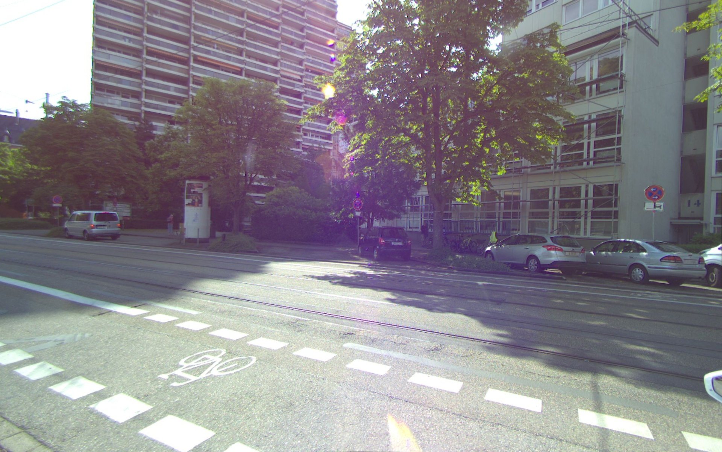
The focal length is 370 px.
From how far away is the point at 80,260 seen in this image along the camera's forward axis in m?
11.2

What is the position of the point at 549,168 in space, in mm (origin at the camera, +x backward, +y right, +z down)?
(-22121, 11090, -3482)

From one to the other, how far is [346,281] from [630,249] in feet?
32.7

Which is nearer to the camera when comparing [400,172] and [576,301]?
[576,301]

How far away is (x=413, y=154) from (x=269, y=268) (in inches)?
437

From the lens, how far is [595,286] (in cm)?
961

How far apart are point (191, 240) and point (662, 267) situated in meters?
23.5

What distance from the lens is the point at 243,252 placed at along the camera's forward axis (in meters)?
16.7

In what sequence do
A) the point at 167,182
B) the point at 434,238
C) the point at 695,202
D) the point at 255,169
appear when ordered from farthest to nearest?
the point at 167,182 → the point at 695,202 → the point at 255,169 → the point at 434,238

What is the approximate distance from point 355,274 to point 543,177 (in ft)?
55.7

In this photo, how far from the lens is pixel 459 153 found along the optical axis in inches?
643

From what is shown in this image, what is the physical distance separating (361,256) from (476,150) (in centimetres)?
714

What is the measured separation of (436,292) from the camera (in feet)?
24.9

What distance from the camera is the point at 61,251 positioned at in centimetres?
1409

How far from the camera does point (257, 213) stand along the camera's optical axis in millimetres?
27913

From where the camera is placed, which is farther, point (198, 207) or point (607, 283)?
point (198, 207)

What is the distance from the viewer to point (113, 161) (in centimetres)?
3071

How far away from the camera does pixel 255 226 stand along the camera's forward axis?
27872 mm

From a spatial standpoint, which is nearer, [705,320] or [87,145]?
[705,320]

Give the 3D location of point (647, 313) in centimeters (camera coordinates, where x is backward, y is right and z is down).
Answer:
(-618, 473, 137)

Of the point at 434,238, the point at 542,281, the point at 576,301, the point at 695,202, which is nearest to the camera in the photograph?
the point at 576,301

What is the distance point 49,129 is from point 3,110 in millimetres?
2754

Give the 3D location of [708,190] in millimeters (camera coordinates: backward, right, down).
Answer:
(-21647, 20169, -2140)
